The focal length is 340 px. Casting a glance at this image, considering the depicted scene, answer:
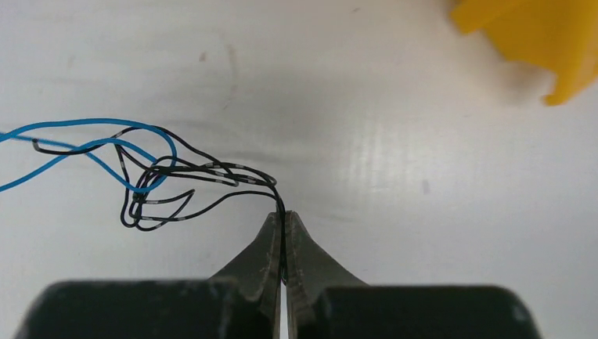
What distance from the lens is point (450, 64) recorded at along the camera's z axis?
186 millimetres

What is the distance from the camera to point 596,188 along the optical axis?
0.624ft

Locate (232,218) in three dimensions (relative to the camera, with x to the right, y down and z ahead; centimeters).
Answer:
(-4.0, 2.8, 19.5)

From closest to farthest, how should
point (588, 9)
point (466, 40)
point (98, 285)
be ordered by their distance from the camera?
point (98, 285)
point (588, 9)
point (466, 40)

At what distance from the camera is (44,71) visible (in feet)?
0.62

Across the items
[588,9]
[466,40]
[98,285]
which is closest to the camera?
[98,285]

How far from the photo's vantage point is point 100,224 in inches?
7.74

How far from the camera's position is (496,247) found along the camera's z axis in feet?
0.64

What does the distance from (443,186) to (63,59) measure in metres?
0.23

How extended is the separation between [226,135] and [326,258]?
118 mm

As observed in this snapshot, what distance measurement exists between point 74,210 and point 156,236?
0.05 meters

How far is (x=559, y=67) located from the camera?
147 mm

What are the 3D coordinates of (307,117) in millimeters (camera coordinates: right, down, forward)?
(4, -29, 189)

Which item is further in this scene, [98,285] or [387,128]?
[387,128]

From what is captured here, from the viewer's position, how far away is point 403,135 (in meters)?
0.19

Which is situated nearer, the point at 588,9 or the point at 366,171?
the point at 588,9

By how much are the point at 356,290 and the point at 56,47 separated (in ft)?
0.75

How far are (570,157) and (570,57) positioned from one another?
7.3cm

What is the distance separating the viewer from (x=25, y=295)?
20.1cm

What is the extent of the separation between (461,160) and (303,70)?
10.0cm

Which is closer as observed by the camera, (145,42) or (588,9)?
(588,9)

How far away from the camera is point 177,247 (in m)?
0.20

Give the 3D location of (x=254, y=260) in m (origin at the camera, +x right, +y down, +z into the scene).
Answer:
(-0.012, 0.024, 0.090)
